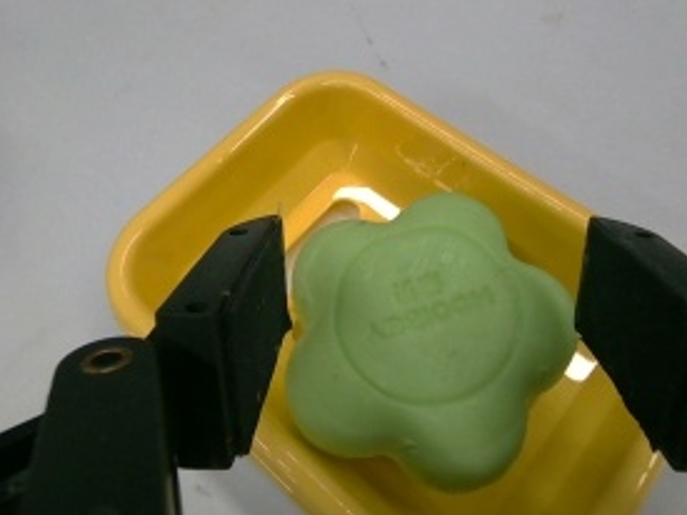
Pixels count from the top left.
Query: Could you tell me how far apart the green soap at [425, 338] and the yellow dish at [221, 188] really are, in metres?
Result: 0.074 m
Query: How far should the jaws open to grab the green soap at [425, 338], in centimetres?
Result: 5.9 cm
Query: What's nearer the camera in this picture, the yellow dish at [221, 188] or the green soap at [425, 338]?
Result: The green soap
